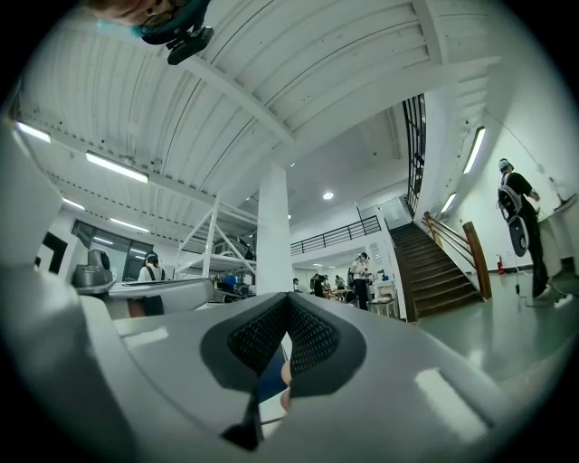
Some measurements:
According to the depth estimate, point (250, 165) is 6.3 feet from the camera.
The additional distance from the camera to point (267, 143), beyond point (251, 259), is 0.9 feet.
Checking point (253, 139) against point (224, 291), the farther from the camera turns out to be point (253, 139).
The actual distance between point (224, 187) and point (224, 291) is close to 5.9 feet.
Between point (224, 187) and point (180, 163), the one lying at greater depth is point (224, 187).
